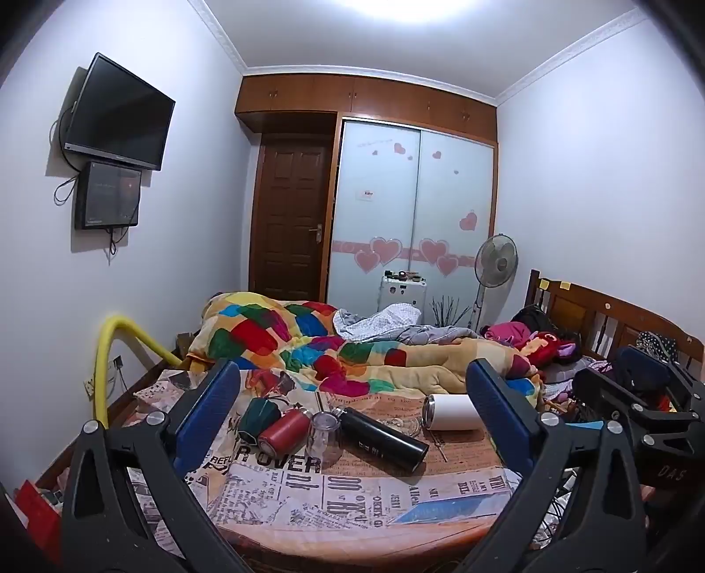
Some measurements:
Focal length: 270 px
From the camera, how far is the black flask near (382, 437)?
About 0.43 m
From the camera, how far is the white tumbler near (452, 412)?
About 0.49 m
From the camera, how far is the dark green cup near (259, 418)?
About 0.45 m
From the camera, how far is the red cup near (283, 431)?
About 0.44 m
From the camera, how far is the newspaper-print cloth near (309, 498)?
About 0.34 m
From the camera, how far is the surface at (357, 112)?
About 2.06 m
